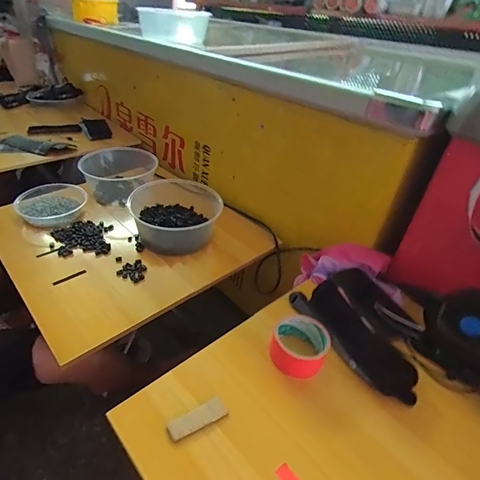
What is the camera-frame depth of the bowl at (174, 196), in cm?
88.1
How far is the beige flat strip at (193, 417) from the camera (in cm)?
47.1
